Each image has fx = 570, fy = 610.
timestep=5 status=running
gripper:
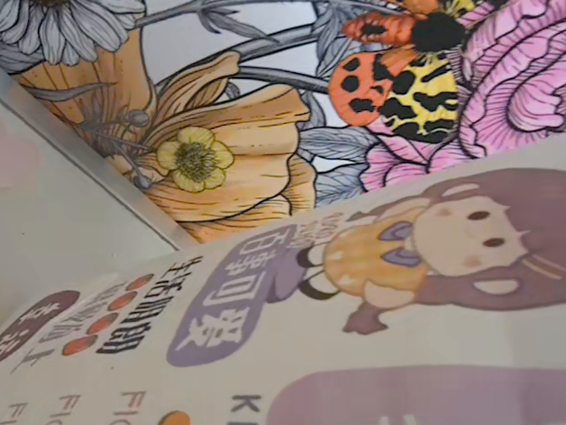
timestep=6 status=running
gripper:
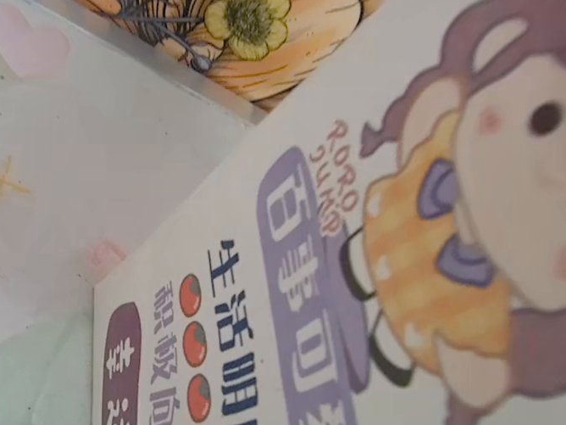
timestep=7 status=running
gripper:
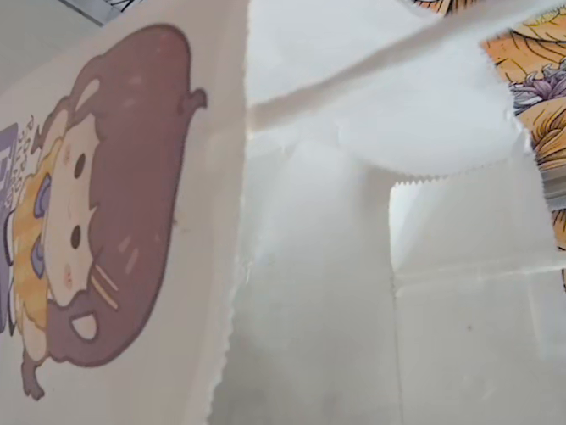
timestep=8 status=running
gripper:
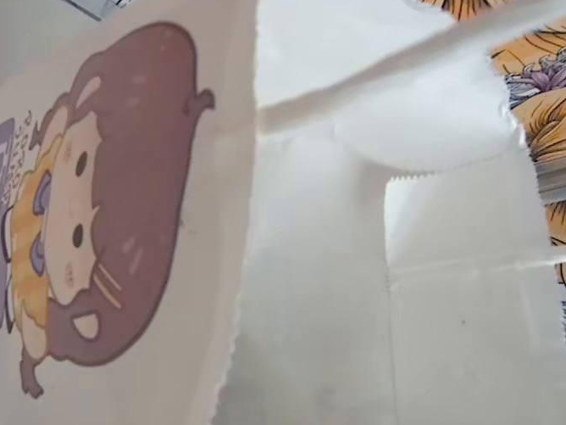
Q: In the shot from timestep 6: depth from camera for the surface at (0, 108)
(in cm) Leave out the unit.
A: 28.5
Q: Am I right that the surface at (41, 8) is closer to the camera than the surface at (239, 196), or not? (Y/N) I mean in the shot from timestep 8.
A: N.
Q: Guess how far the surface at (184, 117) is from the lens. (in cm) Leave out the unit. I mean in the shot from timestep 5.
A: 40.2
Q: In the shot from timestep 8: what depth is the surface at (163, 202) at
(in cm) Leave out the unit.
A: 10.5
